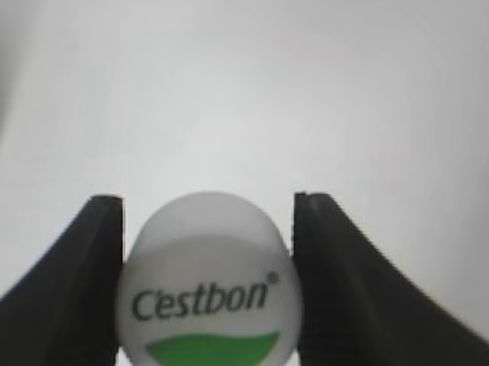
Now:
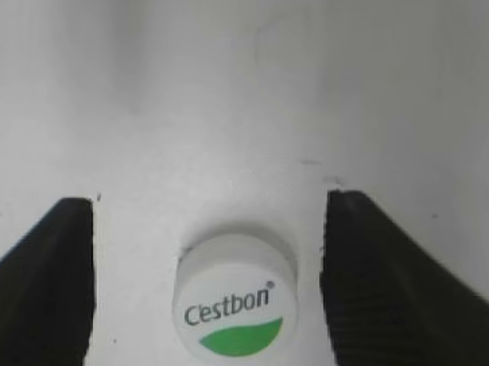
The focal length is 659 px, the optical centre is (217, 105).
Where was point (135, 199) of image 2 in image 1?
[416, 207]
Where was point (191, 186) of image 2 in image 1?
[450, 212]
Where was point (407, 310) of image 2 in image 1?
on the gripper
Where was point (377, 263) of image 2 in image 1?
on the gripper
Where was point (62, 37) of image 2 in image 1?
[423, 111]
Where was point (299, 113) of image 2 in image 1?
out of view
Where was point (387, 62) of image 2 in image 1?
out of view
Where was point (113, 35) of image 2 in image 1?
[449, 120]
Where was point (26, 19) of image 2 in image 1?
[410, 96]
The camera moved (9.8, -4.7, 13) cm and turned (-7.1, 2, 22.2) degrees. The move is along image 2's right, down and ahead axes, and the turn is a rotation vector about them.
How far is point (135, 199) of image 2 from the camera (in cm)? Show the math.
Match in image 1: (416, 207)
Lens distortion: small
Corrected for the turn = (416, 207) rotated by (7.1, -2, -22.2) degrees = (399, 49)
Parallax in x = 399 − 135 = 264 px
Pixels from centre = 399 − 217 = 182 px
Depth = (focal length × move right − pixels from centre × move ahead) ÷ parallax = (659 × 9.8 − 182 × 13) ÷ 264 = (6458.2 − 2366) ÷ 264 = 4092.2 ÷ 264 = 15.5 cm
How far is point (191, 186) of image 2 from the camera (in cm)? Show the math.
Match in image 1: (450, 212)
Lens distortion: small
Corrected for the turn = (450, 212) rotated by (7.1, -2, -22.2) degrees = (431, 41)
Parallax in x = 431 − 191 = 240 px
Pixels from centre = 431 − 217 = 214 px
Depth = (focal length × move right − pixels from centre × move ahead) ÷ parallax = (659 × 9.8 − 214 × 13) ÷ 240 = (6458.2 − 2782) ÷ 240 = 3676.2 ÷ 240 = 15.3 cm
